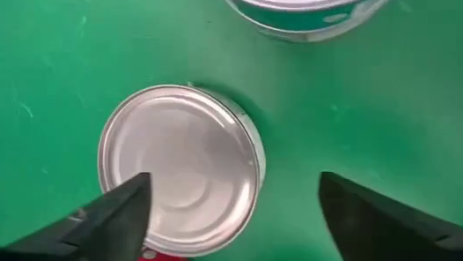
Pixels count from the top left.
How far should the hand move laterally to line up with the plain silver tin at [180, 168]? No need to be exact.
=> Left 0.03 metres
